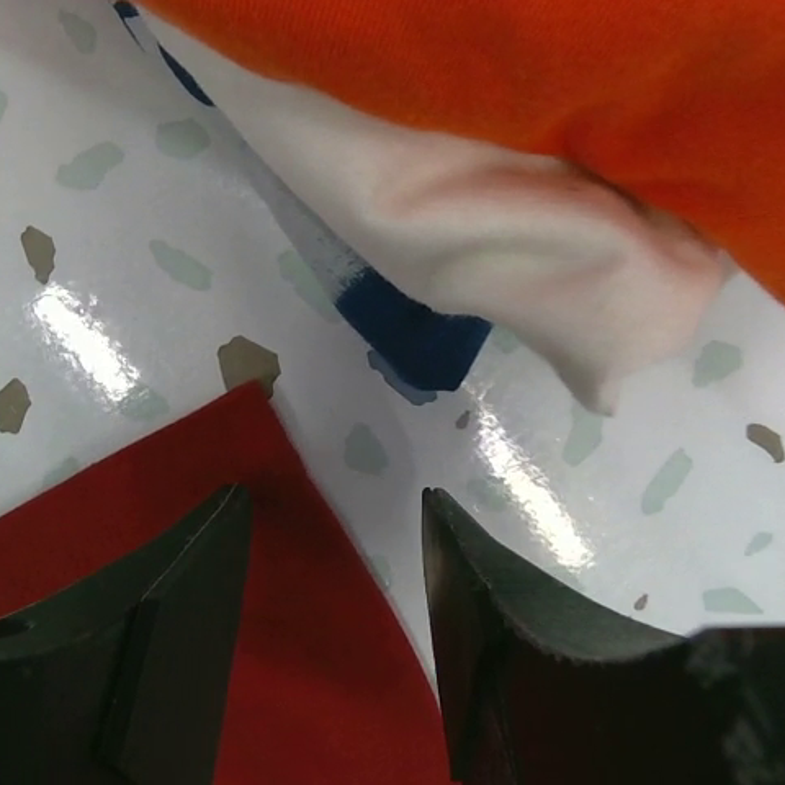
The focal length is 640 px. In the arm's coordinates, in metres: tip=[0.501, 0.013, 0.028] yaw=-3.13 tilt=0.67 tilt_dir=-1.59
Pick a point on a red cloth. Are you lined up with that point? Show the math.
Red cloth: at (331, 702)
Where the gripper would land if lowered straight down: (334, 483)
Offset right in the picture ≈ -0.001 m
Offset up in the picture ≈ -0.060 m
Picture right, in the arm's axes = (cos(yaw), sin(yaw)) = (cos(-3.13), sin(-3.13)) = (-1.000, -0.012)
Picture up, in the arm's axes = (-sin(yaw), cos(yaw)) = (0.012, -1.000)
Move = offset right · picture right + offset up · picture up = -0.001 · (-1.000, -0.012) + (-0.060) · (0.012, -1.000) = (0.000, 0.060) m
Goal = tip + move = (0.501, 0.013) + (0.000, 0.060) = (0.501, 0.073) m
Distance to move = √(0.000² + 0.060²) = 0.060 m
Lined up (within 0.02 m)? 0.060 ≥ 0.02, so no
